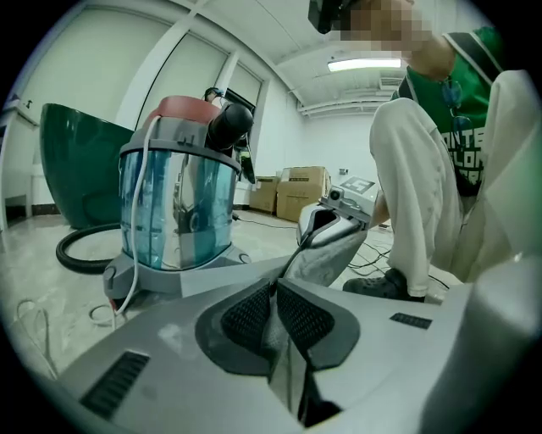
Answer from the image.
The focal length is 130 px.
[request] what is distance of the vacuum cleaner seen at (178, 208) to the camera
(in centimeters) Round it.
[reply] Depth: 20 cm.
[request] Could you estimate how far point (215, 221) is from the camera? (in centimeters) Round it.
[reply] Somewhere near 27 cm.
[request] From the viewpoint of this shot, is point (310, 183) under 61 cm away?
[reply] No.
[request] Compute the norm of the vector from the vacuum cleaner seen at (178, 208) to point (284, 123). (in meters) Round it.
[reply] About 2.91 m.
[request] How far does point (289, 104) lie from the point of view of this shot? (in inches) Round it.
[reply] I'd estimate 91 in.
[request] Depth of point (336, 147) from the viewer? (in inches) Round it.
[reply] About 100 in from the camera.
